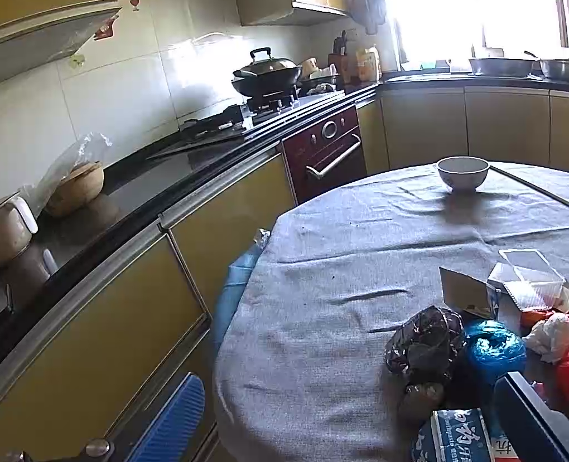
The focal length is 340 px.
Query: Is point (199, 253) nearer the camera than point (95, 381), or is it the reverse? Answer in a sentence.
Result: Point (199, 253) and point (95, 381) differ in depth, and the closer of them is point (95, 381).
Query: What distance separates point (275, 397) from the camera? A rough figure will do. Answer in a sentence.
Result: From where the picture was taken, point (275, 397) is about 34cm away.
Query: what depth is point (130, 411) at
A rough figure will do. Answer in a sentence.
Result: In this image, the depth of point (130, 411) is roughly 50cm.
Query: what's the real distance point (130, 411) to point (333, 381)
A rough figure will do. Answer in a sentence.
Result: The direct distance between point (130, 411) and point (333, 381) works out to 40cm.
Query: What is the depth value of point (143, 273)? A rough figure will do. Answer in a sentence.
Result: Point (143, 273) sits 56cm from the camera.
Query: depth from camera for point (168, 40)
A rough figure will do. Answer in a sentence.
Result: In this image, the depth of point (168, 40) is roughly 120cm.
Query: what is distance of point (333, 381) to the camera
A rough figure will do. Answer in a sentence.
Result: Along the camera's viewing axis, point (333, 381) is 34cm out.
